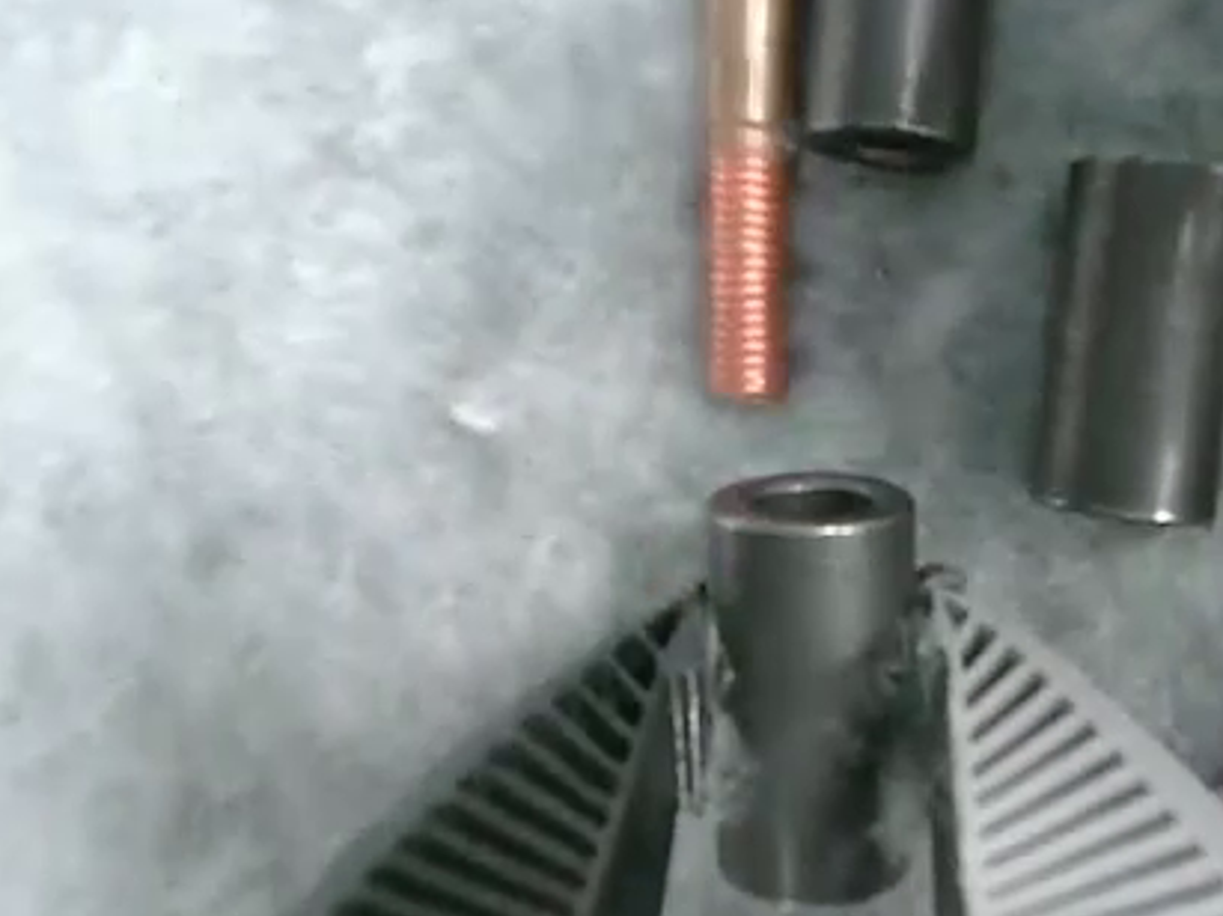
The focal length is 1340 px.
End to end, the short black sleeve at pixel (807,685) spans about 4 cm.
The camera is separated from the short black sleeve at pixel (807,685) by 11 cm.
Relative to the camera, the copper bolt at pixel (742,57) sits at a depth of 14 cm.
